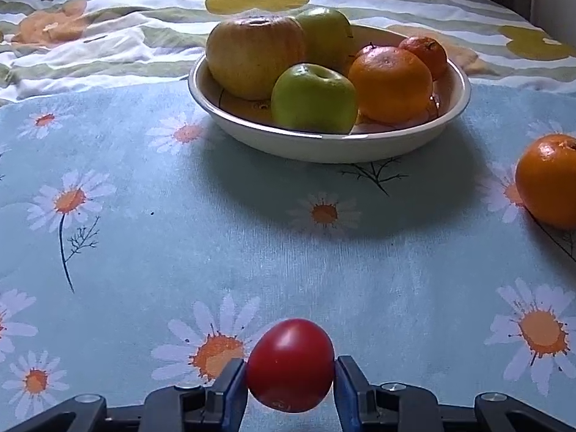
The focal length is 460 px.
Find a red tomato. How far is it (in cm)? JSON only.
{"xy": [290, 364], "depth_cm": 14.2}
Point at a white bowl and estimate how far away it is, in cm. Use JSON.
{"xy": [368, 138], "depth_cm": 24.4}
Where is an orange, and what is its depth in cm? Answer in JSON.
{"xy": [562, 179], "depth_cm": 22.0}
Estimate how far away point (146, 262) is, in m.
0.234
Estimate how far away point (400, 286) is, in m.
0.221
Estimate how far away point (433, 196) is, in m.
0.265
